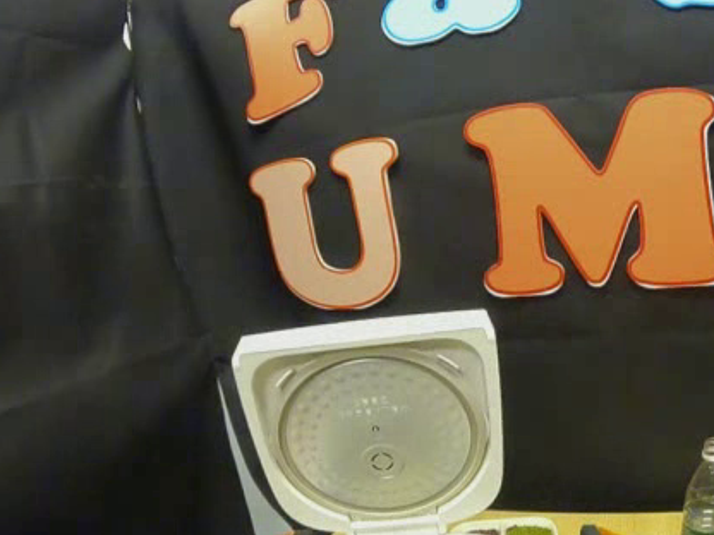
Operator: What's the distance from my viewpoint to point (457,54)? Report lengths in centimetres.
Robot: 78.9 centimetres
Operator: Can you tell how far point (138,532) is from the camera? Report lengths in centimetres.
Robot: 88.5 centimetres
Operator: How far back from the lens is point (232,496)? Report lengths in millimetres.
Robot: 1181 millimetres
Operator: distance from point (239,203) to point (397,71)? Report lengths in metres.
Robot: 0.477 metres
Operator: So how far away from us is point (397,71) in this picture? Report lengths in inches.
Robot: 33.5 inches
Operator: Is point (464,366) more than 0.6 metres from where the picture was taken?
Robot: Nope
